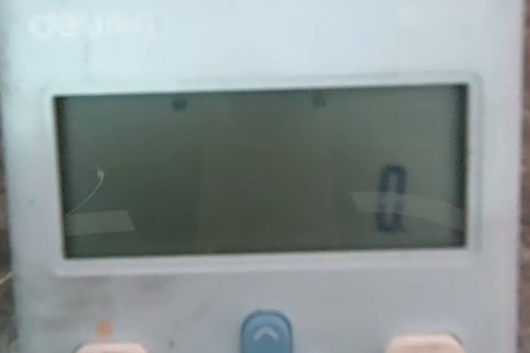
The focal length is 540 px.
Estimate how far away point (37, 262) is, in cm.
7.9
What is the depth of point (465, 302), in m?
0.079
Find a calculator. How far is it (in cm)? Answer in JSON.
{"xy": [261, 126], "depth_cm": 7.7}
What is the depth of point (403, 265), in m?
0.078
